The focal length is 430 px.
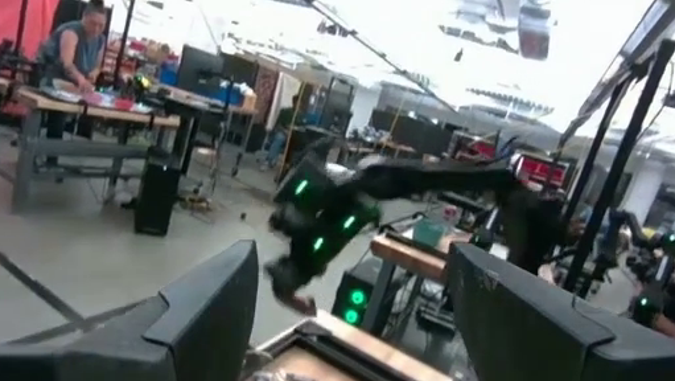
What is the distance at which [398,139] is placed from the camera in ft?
17.732

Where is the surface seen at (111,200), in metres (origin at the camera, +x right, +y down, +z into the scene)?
(-2.087, 0.091, 3.842)

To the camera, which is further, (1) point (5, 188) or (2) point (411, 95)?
(2) point (411, 95)

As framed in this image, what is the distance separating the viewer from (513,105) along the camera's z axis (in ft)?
16.355

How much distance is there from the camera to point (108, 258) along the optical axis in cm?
277.2

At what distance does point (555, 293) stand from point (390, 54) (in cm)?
567.6

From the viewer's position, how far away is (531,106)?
4936mm

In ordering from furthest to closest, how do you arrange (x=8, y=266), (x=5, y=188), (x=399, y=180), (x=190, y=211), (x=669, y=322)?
(x=190, y=211) > (x=5, y=188) > (x=8, y=266) > (x=669, y=322) > (x=399, y=180)

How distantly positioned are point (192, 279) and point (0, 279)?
9.099ft

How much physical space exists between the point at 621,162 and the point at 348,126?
4.230 metres

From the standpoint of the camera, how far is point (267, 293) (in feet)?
10.109

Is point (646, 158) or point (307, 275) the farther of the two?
point (646, 158)

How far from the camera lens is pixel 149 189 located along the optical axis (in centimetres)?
335.7

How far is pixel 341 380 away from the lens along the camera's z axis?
775 mm

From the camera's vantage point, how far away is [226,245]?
367.5cm

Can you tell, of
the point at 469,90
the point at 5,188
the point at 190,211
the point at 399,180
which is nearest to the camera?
the point at 399,180

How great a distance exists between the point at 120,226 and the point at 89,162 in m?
0.828

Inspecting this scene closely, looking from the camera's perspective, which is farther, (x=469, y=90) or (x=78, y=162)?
(x=469, y=90)

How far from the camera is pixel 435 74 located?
525.9 centimetres

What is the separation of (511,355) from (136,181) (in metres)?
4.519

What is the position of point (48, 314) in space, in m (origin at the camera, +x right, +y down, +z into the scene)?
(-1.425, 0.608, 2.026)

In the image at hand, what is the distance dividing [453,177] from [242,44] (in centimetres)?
554.1

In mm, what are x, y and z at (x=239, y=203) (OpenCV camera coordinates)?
(-1158, 146, 5004)
